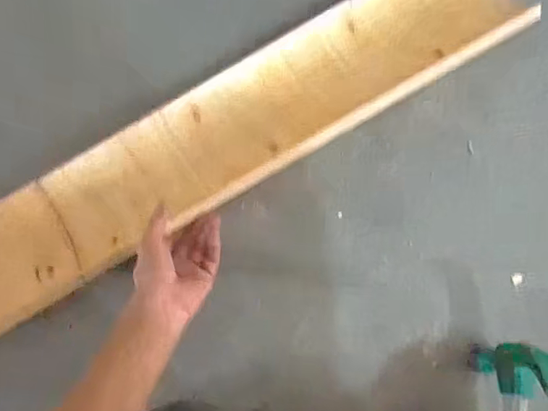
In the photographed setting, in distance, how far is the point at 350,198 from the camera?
1.991 ft

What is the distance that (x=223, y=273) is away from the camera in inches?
23.16

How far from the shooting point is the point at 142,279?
0.484 metres

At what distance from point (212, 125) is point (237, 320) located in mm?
238

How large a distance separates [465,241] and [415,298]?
0.300 ft

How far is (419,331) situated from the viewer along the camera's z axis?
590 mm

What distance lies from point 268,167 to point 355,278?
172 mm

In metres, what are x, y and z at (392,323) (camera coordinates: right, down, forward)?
(0.138, 0.139, 0.592)

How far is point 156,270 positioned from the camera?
490 mm

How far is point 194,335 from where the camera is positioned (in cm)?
56.4

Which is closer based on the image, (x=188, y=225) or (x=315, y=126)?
(x=188, y=225)

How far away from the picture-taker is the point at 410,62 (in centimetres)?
62.8

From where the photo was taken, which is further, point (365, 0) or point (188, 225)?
point (365, 0)

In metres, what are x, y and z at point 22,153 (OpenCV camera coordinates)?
(-0.350, -0.073, 0.665)

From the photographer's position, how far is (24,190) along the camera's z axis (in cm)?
57.4

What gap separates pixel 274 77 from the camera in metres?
0.616

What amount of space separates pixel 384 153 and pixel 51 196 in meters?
0.404

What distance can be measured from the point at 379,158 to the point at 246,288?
22.3cm

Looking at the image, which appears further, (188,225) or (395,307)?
(395,307)

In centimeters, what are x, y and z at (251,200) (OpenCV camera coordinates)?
(-2.8, -0.6, 59.8)

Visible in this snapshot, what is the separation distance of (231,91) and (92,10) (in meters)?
0.335
